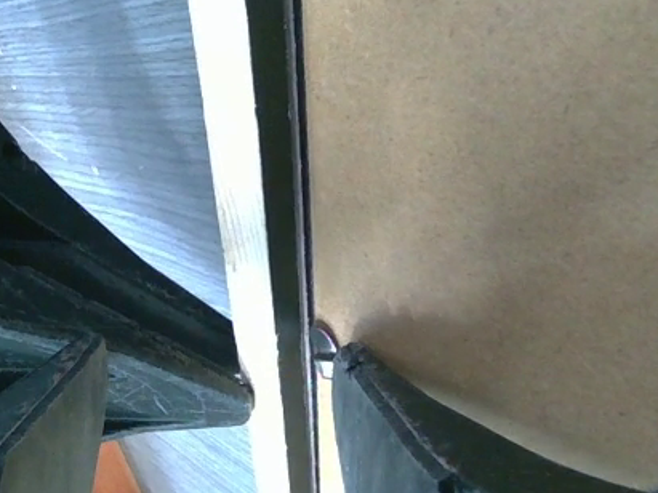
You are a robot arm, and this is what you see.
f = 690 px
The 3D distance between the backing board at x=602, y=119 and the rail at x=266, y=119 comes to 56 mm.
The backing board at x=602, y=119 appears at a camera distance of 89 mm.
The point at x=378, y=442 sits 104 mm from the camera.
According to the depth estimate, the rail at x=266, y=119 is 123 mm from the camera.
